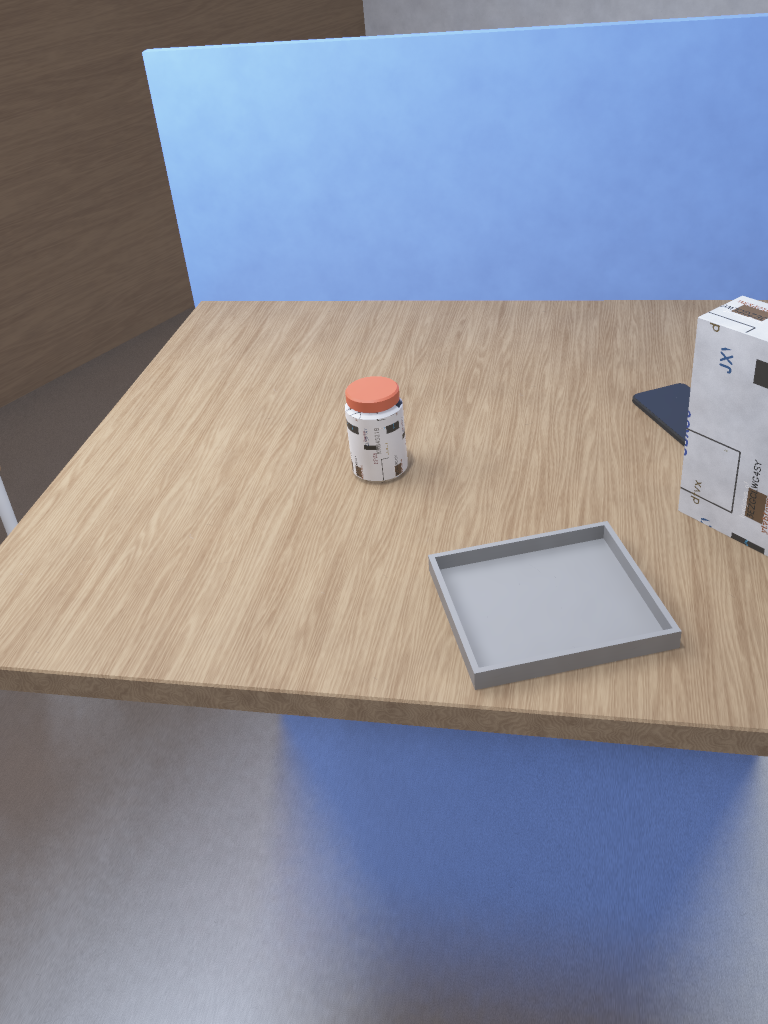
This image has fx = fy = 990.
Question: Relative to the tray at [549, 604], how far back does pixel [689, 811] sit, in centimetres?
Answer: 87.6 cm

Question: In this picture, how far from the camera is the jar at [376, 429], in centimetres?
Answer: 102.7 cm

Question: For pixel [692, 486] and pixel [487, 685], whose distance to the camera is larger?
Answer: pixel [692, 486]

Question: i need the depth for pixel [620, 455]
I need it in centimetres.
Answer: 107.5 cm

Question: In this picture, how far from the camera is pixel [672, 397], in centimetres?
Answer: 115.0 cm

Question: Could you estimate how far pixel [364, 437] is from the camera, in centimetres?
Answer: 103.5 cm

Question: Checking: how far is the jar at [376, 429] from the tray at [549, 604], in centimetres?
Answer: 27.0 cm

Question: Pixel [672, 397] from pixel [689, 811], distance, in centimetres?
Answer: 92.2 cm

